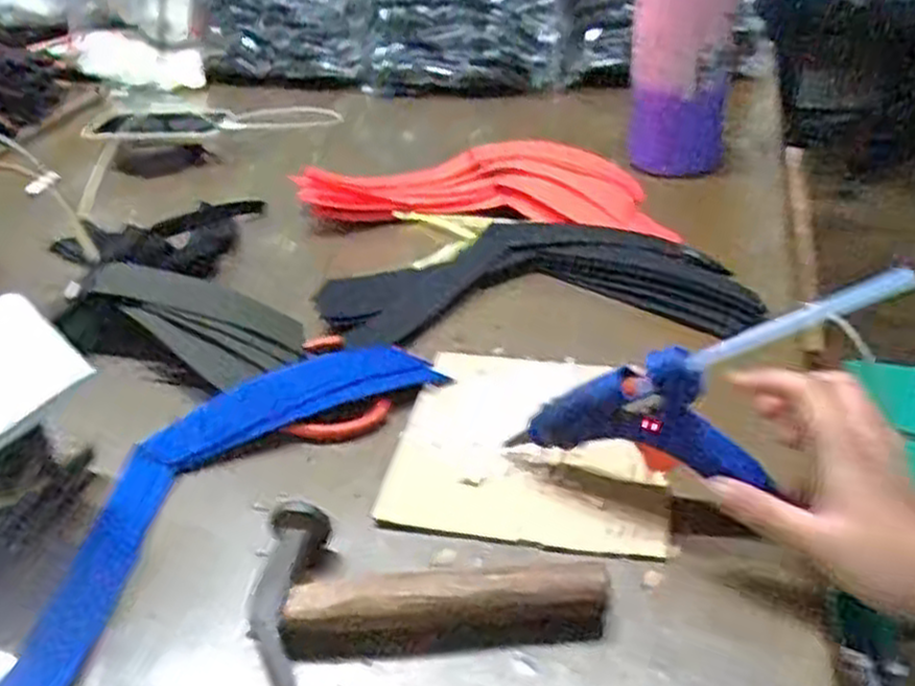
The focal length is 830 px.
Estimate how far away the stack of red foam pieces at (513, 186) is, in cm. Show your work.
Edges: (291, 176), (644, 196)
Physical span ≈ 33.0 cm
Span in the image = √((644 - 291)² + (196 - 176)²) = 354 px
Depth = focal length · physical span / span in the image = 830 · 33.0 / 354 = 77.4 cm
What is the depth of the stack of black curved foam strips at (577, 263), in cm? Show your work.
Edges: (313, 300), (750, 289)
Physical span ≈ 33.5 cm
Span in the image = √((750 - 313)² + (300 - 289)²) = 437 px
Depth = focal length · physical span / span in the image = 830 · 33.5 / 437 = 63.6 cm
